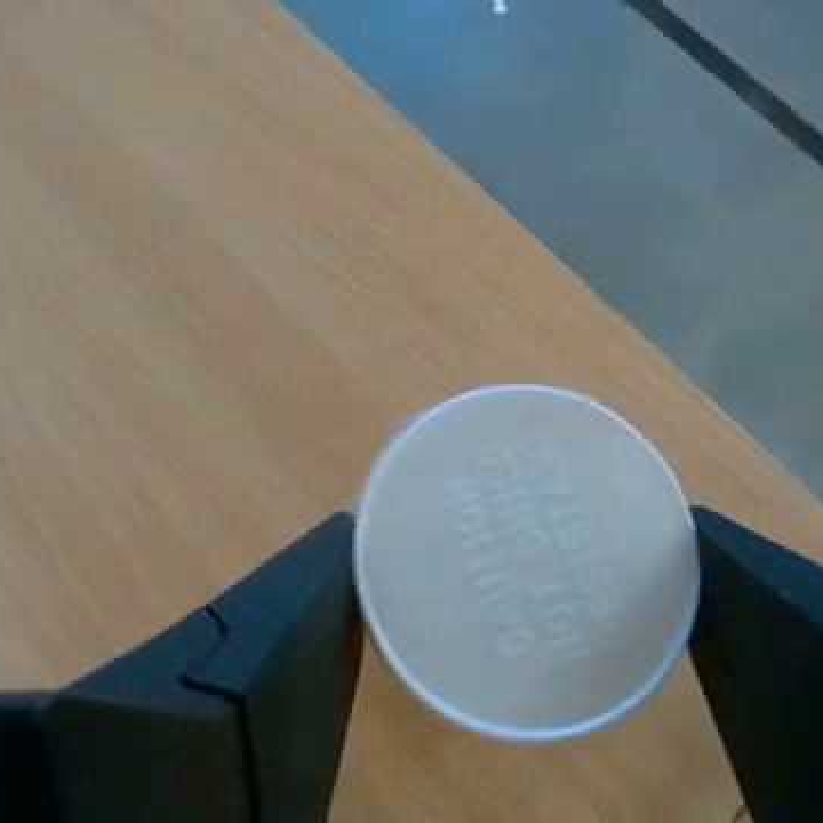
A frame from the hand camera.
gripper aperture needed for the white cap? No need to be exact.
43 mm
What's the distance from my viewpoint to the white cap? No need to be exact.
95 mm
